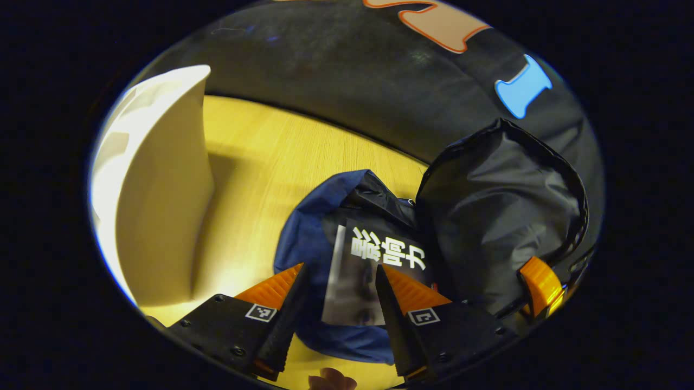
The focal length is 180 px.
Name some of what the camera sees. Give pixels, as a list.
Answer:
- navy schoolbag [303, 244]
- book [368, 271]
- white panel [162, 189]

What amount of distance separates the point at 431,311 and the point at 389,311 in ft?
0.103

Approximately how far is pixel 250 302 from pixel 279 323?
0.085 ft

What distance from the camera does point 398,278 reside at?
117mm

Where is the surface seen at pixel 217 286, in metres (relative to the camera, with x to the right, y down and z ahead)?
(-0.148, 0.115, 0.132)

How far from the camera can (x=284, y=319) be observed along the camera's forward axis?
6.5cm

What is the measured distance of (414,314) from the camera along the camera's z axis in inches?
2.43

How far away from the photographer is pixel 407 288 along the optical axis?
0.099 metres

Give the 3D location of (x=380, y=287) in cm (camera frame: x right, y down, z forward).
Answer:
(2.8, 8.2, 12.0)

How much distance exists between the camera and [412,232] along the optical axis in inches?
10.44

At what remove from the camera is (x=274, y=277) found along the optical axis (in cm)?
11.4

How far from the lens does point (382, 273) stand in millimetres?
131

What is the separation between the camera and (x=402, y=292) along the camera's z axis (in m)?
0.095

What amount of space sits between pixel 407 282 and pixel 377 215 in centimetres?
14.8

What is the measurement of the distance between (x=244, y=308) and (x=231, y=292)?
12.7 centimetres
